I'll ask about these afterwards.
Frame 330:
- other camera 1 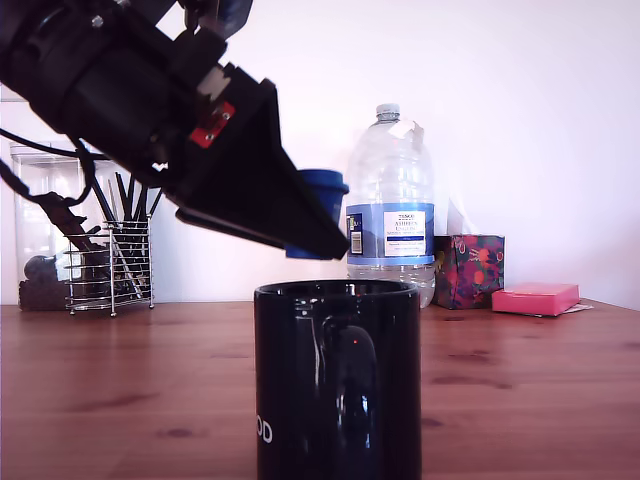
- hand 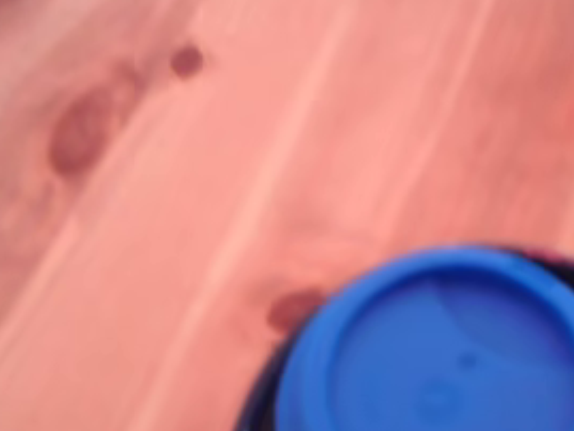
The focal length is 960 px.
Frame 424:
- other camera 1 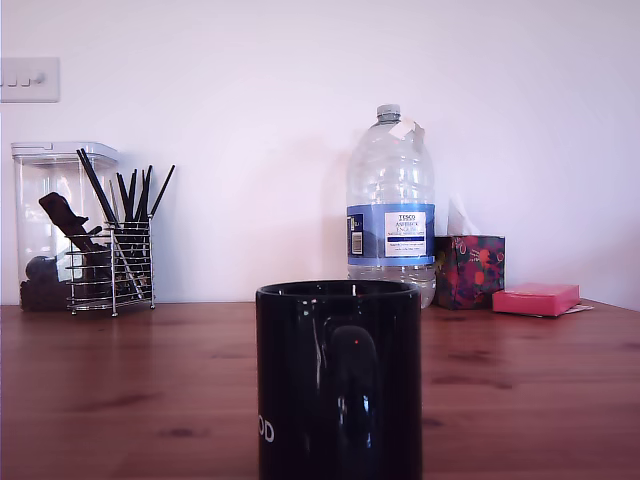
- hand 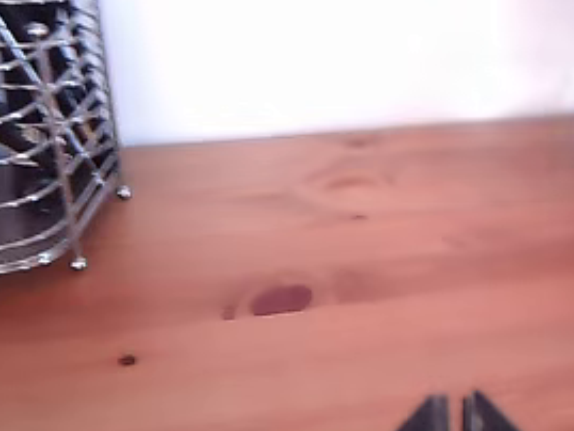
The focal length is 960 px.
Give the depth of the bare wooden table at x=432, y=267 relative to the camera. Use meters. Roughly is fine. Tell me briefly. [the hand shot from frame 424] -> Maybe 0.57 metres.
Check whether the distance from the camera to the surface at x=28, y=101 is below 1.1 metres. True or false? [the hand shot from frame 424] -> True.
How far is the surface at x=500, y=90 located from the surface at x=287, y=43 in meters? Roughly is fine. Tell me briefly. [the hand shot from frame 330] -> Just about 0.07 metres.
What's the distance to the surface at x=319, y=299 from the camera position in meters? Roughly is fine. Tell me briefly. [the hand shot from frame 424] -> About 0.54 metres.
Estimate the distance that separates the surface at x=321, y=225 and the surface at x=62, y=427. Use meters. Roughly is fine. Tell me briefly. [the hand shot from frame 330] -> Somewhere around 0.09 metres.
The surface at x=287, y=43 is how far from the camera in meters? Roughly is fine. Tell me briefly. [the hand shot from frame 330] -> Around 0.32 metres.
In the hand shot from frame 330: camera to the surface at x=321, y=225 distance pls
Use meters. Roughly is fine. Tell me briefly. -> The camera is 0.28 metres from the surface at x=321, y=225.
